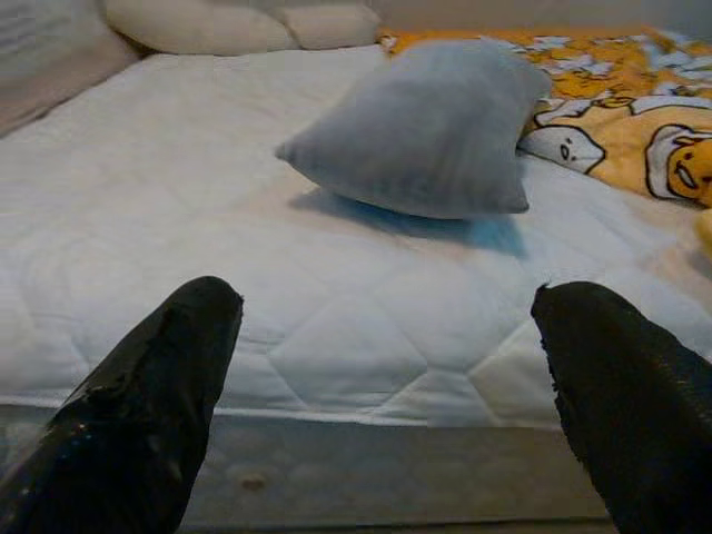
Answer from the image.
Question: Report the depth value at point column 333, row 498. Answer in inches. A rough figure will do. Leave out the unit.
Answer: 20

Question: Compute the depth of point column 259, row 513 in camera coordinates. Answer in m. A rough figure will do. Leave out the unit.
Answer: 0.53

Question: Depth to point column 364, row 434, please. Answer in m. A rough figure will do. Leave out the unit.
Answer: 0.44

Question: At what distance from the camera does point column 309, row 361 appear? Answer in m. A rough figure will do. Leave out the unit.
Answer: 0.42

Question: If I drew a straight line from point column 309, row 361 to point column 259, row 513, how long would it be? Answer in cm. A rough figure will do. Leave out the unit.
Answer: 24

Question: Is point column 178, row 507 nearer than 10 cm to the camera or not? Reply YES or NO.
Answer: YES

